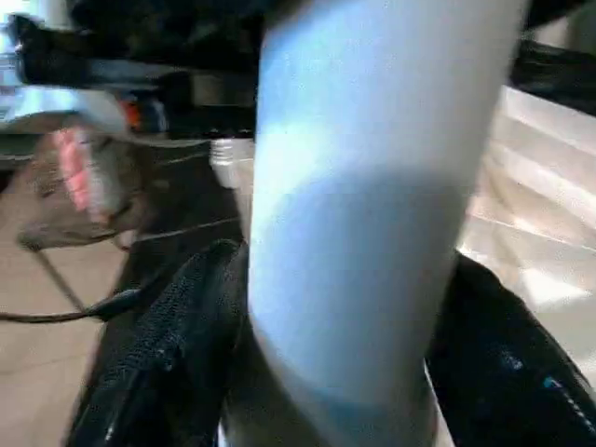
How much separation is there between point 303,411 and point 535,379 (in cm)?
4.0

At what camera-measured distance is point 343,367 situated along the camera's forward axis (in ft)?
0.219

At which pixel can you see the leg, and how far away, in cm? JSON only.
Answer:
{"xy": [372, 215], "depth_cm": 5.9}

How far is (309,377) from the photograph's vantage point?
0.222 feet

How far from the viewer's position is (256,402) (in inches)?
2.86

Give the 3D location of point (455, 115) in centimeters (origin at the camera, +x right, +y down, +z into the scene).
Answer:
(2.4, -1.7, 5.6)

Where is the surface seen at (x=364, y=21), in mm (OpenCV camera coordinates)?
(9, -28, 50)

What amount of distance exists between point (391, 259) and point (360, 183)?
0.046ft

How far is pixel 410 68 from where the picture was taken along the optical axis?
5.2cm

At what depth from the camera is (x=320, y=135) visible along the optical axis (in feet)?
0.185

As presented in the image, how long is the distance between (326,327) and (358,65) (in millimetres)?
43

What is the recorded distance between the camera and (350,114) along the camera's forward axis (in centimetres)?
5.4

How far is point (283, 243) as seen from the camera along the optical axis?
6.4 cm

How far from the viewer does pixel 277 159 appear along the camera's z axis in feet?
0.201
